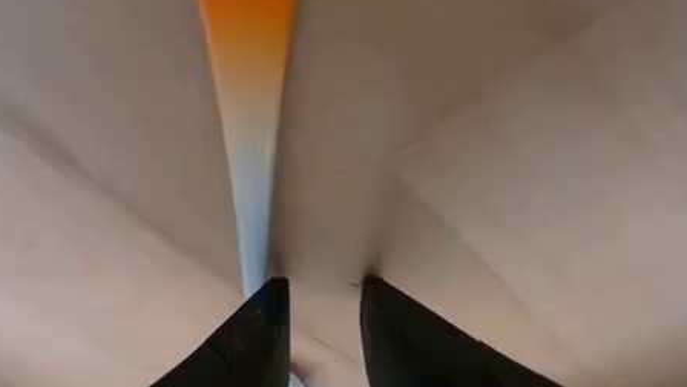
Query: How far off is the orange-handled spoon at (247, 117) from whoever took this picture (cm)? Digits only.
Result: 6.9
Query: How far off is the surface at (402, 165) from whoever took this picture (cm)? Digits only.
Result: 7.6
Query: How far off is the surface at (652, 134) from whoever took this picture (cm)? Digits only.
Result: 7.2
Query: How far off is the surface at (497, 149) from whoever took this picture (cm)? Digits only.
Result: 7.4
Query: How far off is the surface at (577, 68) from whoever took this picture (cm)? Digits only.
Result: 6.6
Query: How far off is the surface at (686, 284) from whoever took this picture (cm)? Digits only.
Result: 8.9
